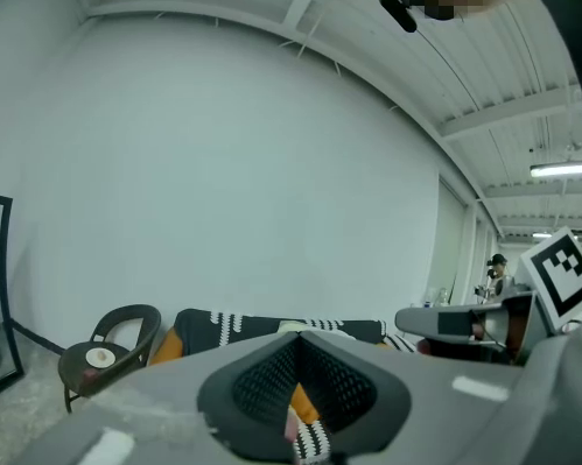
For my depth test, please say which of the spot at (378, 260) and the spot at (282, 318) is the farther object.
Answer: That would be the spot at (378, 260).
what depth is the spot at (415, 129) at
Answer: It's 5.3 feet away.
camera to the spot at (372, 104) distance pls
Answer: Around 4.5 feet.
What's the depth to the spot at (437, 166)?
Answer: About 5.8 feet.
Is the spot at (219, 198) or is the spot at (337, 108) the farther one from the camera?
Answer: The spot at (337, 108), it's more distant.
